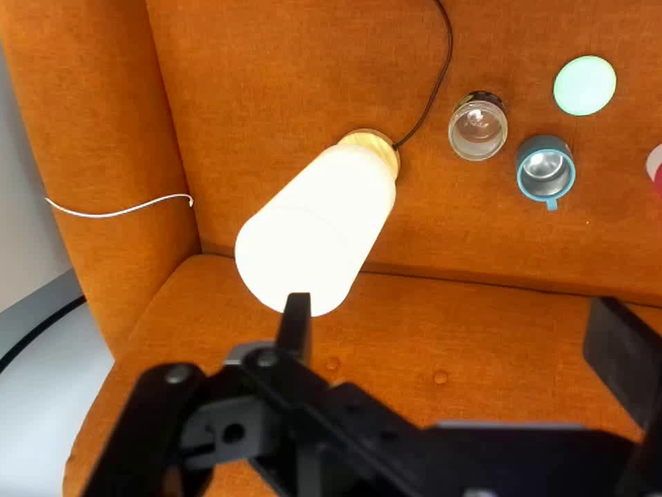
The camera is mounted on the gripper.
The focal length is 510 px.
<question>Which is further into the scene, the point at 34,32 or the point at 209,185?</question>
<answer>The point at 209,185</answer>
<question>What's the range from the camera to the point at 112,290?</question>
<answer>~1.069 meters</answer>
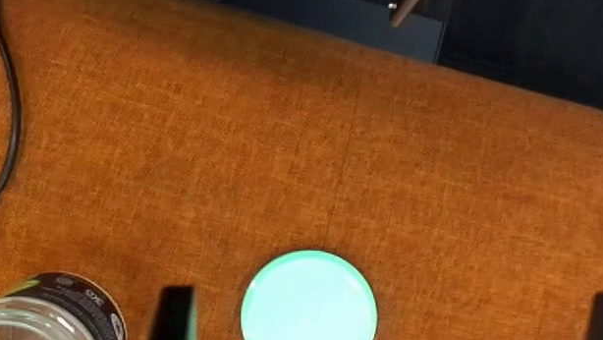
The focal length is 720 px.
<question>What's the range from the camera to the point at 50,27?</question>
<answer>~0.452 meters</answer>
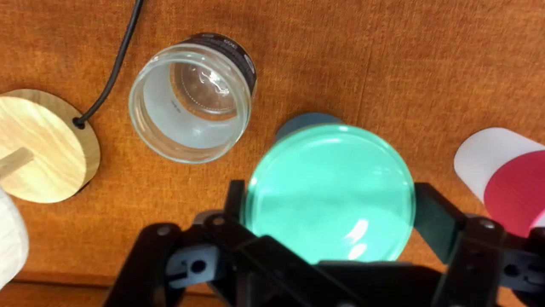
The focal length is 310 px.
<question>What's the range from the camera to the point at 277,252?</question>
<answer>~0.091 meters</answer>
